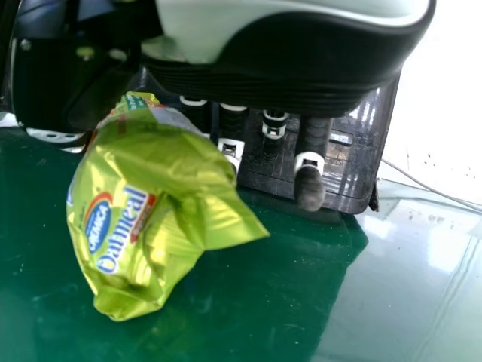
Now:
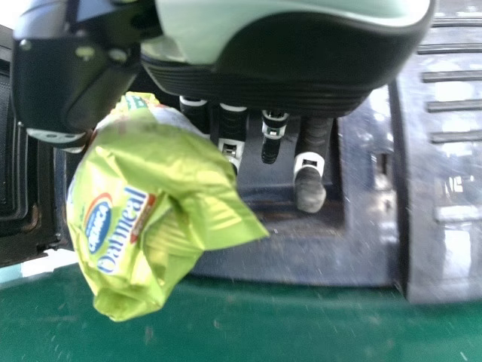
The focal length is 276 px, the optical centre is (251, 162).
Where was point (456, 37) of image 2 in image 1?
out of view
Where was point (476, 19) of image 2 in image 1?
out of view
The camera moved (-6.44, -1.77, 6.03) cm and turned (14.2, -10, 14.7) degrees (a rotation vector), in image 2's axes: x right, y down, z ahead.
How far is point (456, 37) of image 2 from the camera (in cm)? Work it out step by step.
Match in image 1: out of view, so can't triangulate
Depth ≈ 13.3 cm
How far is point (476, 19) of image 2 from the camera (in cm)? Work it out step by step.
Match in image 1: out of view, so can't triangulate
Depth ≈ 12.7 cm
